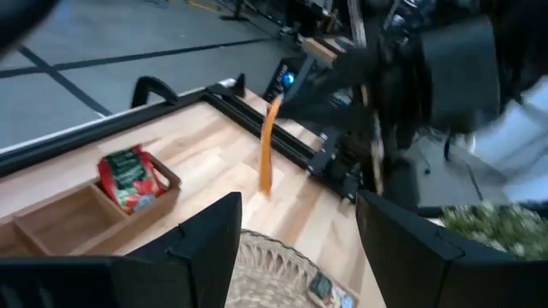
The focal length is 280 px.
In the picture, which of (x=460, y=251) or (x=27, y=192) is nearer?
(x=460, y=251)

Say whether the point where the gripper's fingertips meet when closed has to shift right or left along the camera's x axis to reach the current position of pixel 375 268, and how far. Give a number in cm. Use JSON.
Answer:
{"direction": "right", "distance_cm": 2.3}

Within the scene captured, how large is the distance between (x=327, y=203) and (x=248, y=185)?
0.592ft

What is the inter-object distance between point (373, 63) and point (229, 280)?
169 mm

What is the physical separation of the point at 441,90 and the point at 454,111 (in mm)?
14

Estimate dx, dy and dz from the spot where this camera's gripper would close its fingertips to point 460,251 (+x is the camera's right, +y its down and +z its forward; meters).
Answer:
(0.031, 0.002, -0.049)

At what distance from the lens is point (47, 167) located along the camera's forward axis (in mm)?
376

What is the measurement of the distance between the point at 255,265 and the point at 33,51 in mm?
2246

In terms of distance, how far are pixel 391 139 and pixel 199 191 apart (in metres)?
0.341

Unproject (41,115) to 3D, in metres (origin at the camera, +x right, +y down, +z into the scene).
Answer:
(-1.234, -0.215, 1.447)

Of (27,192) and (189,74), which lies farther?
(189,74)

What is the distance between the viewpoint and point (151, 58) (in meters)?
2.396

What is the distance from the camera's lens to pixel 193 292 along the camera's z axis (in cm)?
6.1

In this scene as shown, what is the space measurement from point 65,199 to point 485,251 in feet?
1.236

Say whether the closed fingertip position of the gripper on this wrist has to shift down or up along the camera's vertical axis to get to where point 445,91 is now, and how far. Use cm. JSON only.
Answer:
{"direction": "up", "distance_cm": 5.6}

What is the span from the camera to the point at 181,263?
0.057 m

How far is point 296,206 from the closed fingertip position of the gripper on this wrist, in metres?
0.438

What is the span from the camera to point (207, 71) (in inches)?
104.67

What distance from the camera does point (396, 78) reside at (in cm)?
18.8

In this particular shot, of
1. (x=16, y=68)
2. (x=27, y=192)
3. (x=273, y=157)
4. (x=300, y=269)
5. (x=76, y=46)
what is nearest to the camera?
(x=27, y=192)

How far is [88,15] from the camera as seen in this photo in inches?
97.72

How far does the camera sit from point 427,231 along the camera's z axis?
2.79 inches

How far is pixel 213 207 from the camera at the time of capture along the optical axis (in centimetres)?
9.0

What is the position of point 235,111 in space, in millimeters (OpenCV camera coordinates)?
(-98, -108, 670)

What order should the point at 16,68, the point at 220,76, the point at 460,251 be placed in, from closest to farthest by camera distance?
1. the point at 460,251
2. the point at 16,68
3. the point at 220,76

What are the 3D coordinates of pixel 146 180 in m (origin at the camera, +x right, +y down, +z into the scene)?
(-0.171, 0.032, 0.367)
